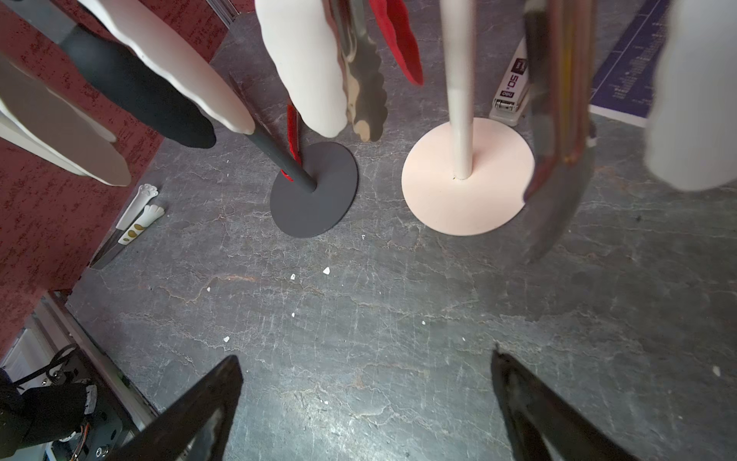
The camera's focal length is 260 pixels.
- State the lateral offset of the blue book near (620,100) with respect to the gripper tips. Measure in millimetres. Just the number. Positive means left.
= -252
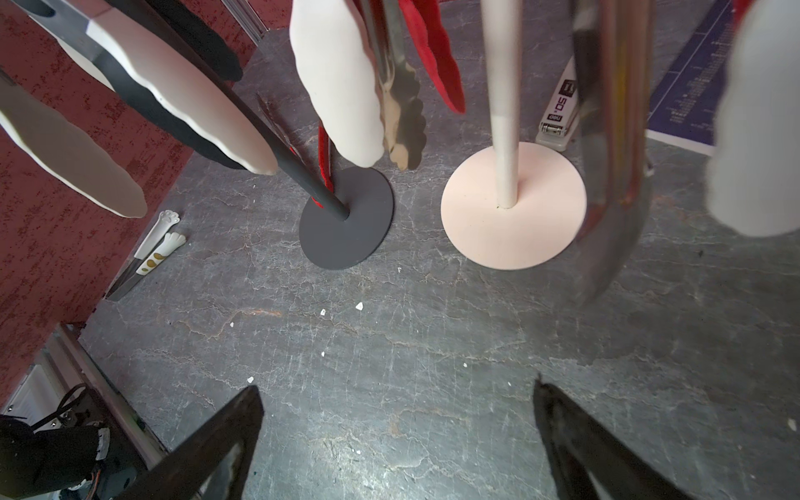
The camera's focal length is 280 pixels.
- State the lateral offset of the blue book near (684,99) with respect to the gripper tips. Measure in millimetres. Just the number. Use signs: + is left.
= -269
